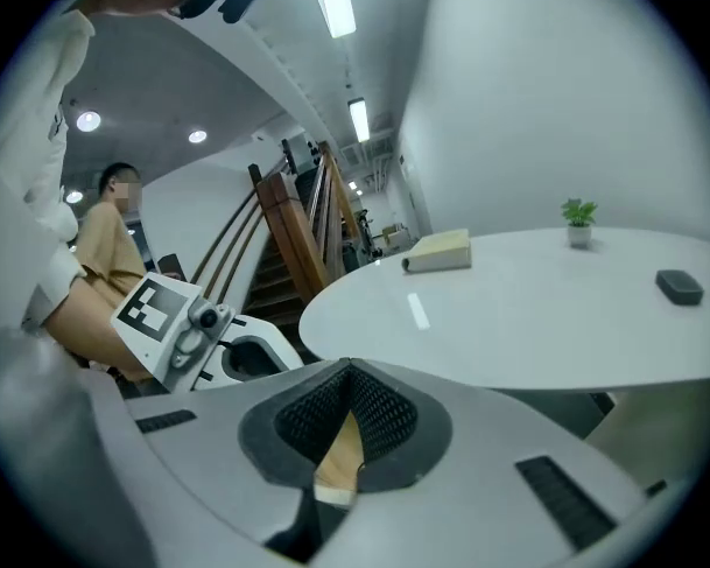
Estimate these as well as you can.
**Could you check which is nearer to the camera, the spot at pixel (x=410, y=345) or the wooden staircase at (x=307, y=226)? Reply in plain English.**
In the depth comparison of the spot at pixel (x=410, y=345) and the wooden staircase at (x=307, y=226), the closer one is the spot at pixel (x=410, y=345).

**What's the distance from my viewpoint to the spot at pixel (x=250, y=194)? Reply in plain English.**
The distance from the camera to the spot at pixel (x=250, y=194) comes out to 8.6 feet.

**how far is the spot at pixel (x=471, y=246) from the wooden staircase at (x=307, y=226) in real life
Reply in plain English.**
The straight-line distance between the wooden staircase at (x=307, y=226) and the spot at pixel (x=471, y=246) is 2.7 feet.

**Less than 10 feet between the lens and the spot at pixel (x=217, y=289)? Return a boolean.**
True

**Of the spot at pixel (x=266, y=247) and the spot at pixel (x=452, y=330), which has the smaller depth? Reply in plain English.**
Of the two, the spot at pixel (x=266, y=247) and the spot at pixel (x=452, y=330), the one nearest the camera is the spot at pixel (x=452, y=330).

